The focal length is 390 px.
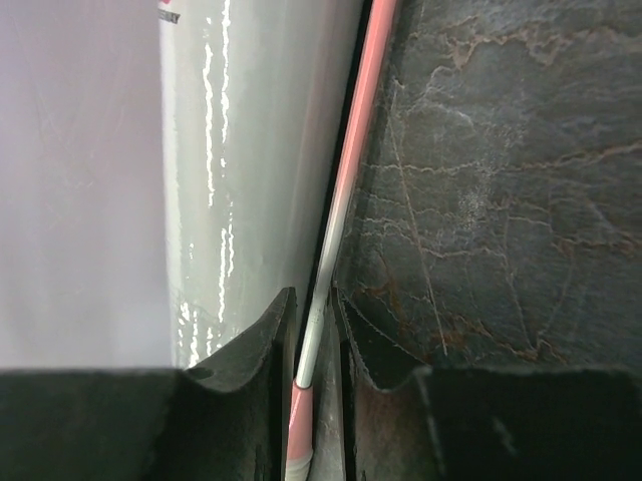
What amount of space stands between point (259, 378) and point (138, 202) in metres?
0.593

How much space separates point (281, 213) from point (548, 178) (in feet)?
0.323

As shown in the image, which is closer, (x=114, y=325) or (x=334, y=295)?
(x=334, y=295)

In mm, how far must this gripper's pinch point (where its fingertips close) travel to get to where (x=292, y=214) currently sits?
33

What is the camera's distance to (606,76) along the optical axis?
0.064m

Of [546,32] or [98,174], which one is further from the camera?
[98,174]

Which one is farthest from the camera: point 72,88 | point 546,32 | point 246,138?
point 72,88

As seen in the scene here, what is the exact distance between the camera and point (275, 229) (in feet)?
0.512

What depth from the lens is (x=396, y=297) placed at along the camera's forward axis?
0.124 metres

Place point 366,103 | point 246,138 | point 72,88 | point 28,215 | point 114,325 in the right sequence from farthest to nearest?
point 114,325
point 28,215
point 72,88
point 246,138
point 366,103

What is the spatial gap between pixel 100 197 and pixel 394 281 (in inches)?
22.53

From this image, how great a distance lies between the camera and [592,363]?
0.068m

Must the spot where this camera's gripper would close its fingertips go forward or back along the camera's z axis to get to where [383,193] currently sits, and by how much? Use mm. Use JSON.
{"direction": "back", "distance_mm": 21}

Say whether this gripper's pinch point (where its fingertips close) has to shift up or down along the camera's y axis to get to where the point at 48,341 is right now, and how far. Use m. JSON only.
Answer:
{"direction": "down", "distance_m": 0.141}

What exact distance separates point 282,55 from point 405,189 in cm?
6.3

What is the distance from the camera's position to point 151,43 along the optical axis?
52.1cm

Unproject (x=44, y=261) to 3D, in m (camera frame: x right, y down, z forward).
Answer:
(-0.411, 0.029, 0.581)

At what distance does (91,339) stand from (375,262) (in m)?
0.672

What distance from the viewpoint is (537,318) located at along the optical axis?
78 mm

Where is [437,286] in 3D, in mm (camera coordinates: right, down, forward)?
(32, 12, 105)

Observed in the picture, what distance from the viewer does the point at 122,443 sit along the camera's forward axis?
3.0 cm

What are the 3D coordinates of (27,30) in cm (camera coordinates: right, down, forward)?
(-35.4, -25.7, 47.2)

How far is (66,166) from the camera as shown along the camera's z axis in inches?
21.38

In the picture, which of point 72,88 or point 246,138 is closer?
point 246,138

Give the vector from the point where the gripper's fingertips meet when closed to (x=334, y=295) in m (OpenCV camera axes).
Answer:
(0.007, -0.002, -0.015)

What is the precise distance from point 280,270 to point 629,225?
0.121m

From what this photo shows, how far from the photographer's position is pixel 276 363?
0.080 m
